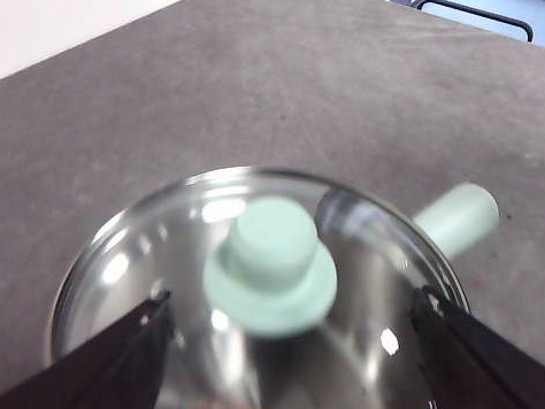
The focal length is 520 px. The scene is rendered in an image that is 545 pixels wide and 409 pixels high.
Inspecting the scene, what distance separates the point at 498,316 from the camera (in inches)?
15.03

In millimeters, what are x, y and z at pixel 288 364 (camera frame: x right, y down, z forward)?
(7, 69, 230)

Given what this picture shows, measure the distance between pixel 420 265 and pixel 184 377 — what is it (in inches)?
4.30

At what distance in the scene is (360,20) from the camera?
0.75 meters

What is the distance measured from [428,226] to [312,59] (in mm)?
428

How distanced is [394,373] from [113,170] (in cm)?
34.1

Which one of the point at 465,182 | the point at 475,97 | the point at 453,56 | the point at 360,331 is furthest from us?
the point at 453,56

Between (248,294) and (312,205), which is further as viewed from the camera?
(312,205)

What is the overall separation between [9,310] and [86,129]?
0.21 meters

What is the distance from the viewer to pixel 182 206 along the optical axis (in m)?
0.24

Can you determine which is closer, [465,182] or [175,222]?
[175,222]

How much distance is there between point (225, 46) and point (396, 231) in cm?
50.0

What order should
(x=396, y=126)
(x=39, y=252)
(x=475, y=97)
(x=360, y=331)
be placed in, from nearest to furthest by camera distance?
(x=360, y=331) → (x=39, y=252) → (x=396, y=126) → (x=475, y=97)

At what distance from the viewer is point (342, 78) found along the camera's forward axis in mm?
625

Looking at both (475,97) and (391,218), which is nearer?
(391,218)

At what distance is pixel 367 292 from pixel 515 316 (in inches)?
7.96

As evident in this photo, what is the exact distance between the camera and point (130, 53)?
64.7 centimetres

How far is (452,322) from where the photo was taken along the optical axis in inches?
3.91

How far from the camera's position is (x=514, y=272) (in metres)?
0.41

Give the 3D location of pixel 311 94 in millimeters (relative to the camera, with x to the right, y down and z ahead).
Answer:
(44, -127, 595)

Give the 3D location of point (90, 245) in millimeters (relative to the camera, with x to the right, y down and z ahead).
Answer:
(-74, 16, 217)

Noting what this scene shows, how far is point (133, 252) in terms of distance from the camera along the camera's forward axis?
223 mm

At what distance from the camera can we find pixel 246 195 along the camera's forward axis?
0.837 feet
